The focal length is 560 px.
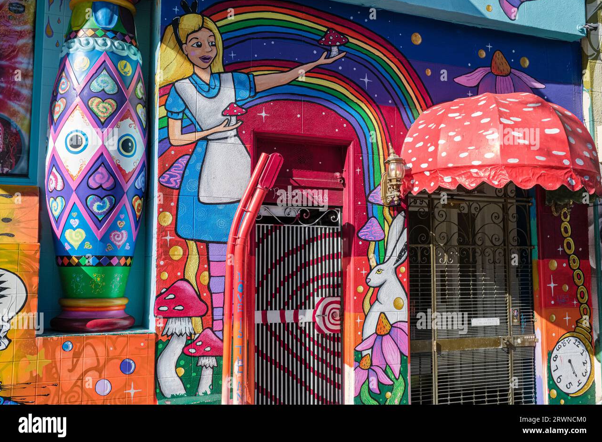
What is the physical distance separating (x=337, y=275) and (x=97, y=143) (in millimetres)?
2947

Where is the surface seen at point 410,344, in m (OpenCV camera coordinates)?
(1.30, 1.48, 6.69)

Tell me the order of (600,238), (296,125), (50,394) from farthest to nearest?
(600,238) > (296,125) > (50,394)

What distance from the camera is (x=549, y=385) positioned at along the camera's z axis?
7.14 metres

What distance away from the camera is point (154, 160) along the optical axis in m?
5.86

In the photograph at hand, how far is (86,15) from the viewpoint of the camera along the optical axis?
18.8 ft

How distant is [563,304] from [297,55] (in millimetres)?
4659

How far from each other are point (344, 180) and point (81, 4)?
338 centimetres

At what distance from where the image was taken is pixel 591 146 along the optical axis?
6.16 metres

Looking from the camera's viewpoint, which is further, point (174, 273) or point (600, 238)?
point (600, 238)

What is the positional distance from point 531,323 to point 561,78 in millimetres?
3316

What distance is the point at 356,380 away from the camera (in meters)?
6.26

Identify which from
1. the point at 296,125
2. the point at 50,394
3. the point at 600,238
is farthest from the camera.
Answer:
the point at 600,238

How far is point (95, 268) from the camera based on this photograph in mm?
5513

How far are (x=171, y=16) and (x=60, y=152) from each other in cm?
183

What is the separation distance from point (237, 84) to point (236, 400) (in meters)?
3.29

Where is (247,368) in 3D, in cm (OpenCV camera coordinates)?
(-56, 156, 593)

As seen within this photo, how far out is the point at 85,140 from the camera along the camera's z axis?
18.1 feet

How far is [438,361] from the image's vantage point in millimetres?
6895

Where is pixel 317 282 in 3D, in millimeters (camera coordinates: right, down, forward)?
(186, 702, 6402)

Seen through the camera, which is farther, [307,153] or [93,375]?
[307,153]

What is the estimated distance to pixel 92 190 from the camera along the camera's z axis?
18.0 feet

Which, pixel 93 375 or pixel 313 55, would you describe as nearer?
pixel 93 375
